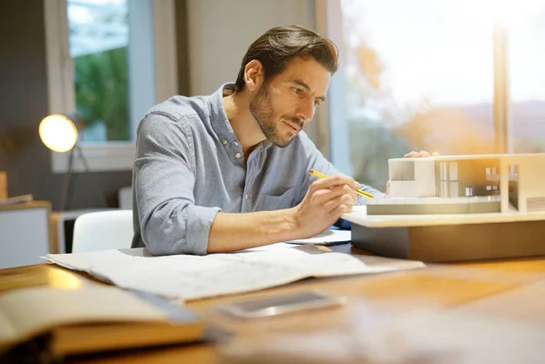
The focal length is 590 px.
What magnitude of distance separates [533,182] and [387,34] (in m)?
1.74

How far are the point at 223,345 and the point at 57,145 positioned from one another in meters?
2.76

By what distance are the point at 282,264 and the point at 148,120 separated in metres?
0.63

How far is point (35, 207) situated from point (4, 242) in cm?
21

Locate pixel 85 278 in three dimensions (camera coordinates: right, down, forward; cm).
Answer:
(-33, 17, 104)

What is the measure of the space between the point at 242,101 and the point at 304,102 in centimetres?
22

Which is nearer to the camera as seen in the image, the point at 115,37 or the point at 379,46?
the point at 379,46

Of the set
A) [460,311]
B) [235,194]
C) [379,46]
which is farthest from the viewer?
[379,46]

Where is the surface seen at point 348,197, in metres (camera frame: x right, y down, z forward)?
(0.16, 0.03, 1.23)

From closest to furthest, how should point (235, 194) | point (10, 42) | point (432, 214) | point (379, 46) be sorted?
point (432, 214)
point (235, 194)
point (379, 46)
point (10, 42)

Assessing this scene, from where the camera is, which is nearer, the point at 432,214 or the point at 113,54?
the point at 432,214

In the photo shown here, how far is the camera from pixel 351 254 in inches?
46.2

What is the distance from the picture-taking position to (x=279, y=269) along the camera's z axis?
0.98 m

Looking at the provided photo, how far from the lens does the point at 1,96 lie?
11.1 feet

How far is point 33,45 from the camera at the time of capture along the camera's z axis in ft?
11.5

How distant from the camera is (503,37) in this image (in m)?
2.23

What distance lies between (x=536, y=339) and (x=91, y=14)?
12.4ft

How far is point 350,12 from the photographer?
2912mm

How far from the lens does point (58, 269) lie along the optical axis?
1.15m

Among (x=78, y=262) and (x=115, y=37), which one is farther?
(x=115, y=37)

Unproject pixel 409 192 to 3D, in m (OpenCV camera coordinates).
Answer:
(0.28, 0.02, 1.22)

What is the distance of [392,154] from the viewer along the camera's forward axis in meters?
2.78

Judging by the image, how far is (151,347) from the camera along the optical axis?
62cm
